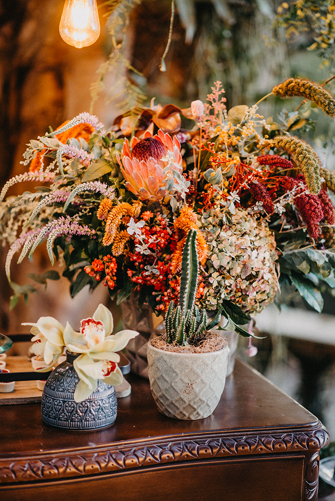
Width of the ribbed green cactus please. Approximately 5.7 centimeters.
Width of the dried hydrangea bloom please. Approximately 12.6 centimeters.
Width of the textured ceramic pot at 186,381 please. Approximately 11.9 centimeters.
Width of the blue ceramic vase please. Approximately 11.7 centimeters.
